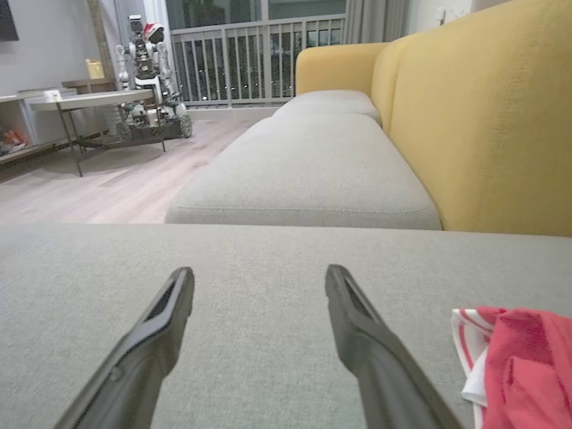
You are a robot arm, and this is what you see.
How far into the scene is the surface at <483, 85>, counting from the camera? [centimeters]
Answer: Approximately 56 cm
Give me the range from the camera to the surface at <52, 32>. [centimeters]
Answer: Approximately 274 cm
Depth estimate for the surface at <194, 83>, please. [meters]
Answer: Approximately 4.14 m
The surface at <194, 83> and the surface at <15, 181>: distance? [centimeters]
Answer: Approximately 260 cm
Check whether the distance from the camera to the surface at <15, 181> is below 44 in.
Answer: Nope
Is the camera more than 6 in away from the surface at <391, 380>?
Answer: Nope
